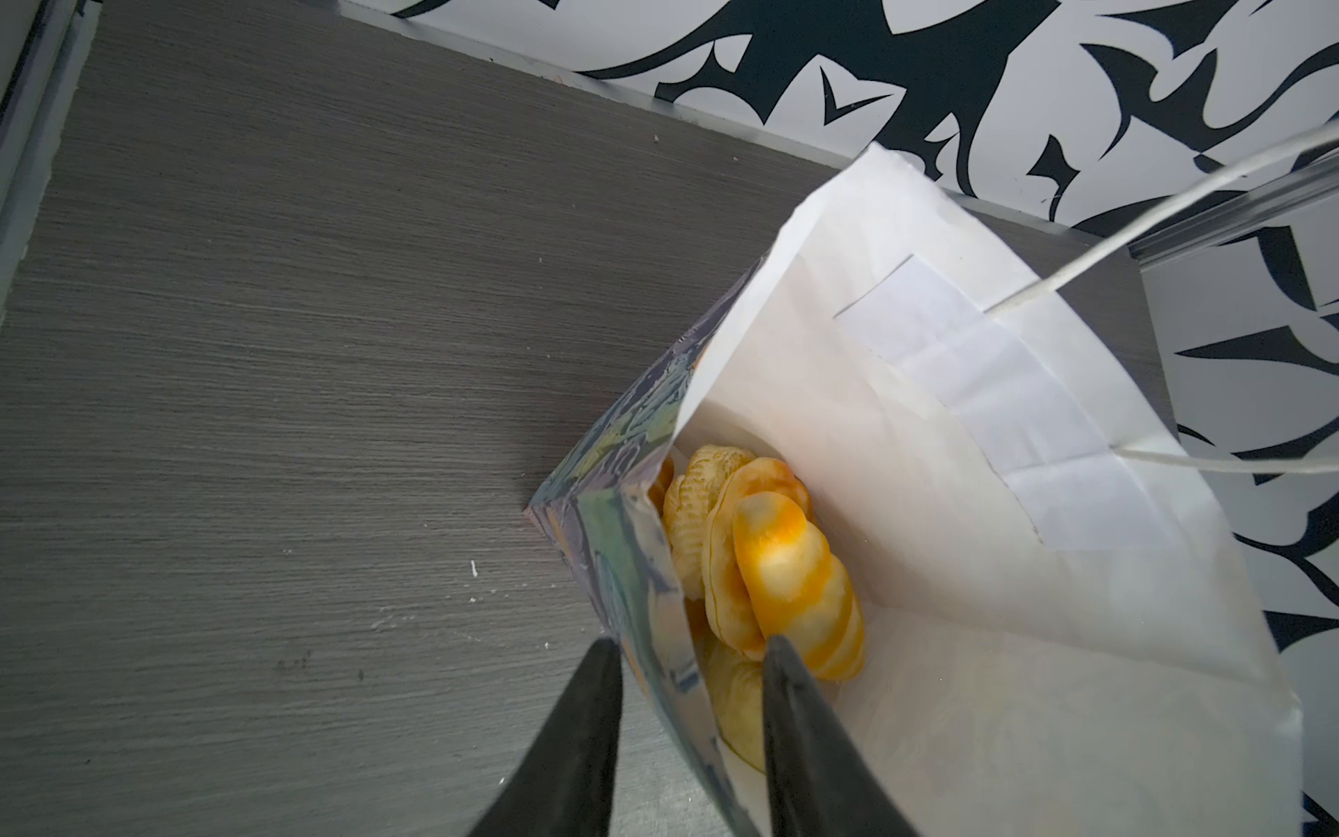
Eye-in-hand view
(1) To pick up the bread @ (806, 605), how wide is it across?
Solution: Side to side, the width of the bread @ (806, 605) is about 4.5 centimeters.
